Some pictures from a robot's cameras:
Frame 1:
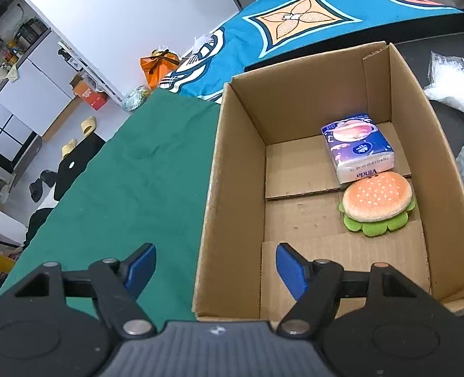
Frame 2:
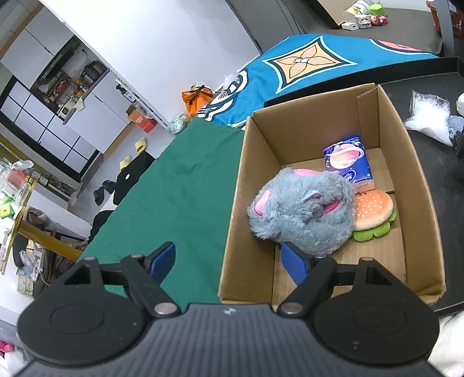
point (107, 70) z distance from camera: 180 centimetres.
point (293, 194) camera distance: 16 centimetres.
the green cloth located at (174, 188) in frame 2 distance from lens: 42 centimetres.
